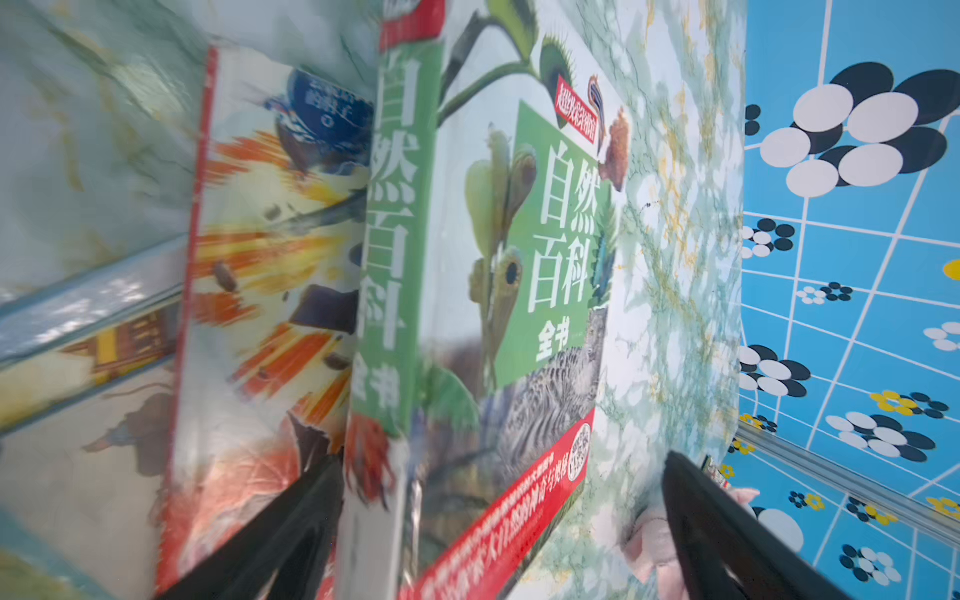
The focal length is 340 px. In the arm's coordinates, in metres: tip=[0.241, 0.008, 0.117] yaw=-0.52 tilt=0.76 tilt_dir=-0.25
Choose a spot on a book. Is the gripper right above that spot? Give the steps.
Book: pixel (498, 167)
Where the gripper would land: (358, 347)
Offset right in the picture ~ 0.028 m
Offset up in the picture ~ 0.078 m
Picture right, in the arm's axes = (cos(yaw), sin(yaw)) = (cos(-0.52), sin(-0.52)) = (0.868, -0.497)
Picture up, in the arm's axes = (-sin(yaw), cos(yaw)) = (0.497, 0.868)
Move = offset right * picture right + offset up * picture up = 0.028 * (0.868, -0.497) + 0.078 * (0.497, 0.868) = (0.063, 0.054) m
New position = tip + move = (0.241, 0.008) + (0.063, 0.054) = (0.304, 0.062) m
Length of the move = sqrt(0.063**2 + 0.054**2) = 0.083 m
Lined up (within 0.02 m)? 0.083 >= 0.02, so no
